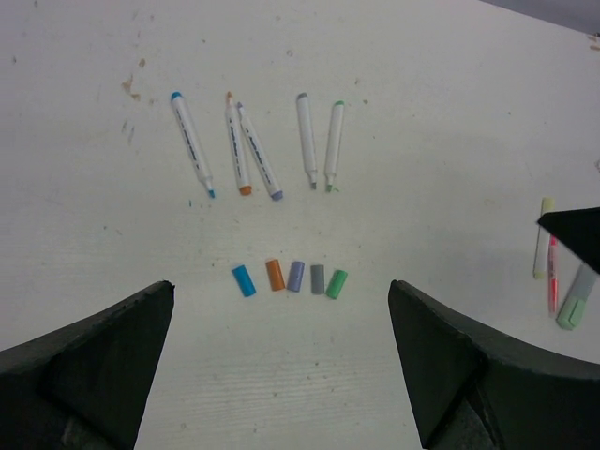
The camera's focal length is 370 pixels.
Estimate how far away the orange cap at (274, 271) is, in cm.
37.0
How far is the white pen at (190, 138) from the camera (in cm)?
37.0
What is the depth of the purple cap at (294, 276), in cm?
37.0
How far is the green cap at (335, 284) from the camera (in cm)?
39.6
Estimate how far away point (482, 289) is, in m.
0.463
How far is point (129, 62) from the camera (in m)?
0.361
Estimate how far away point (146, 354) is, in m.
0.121
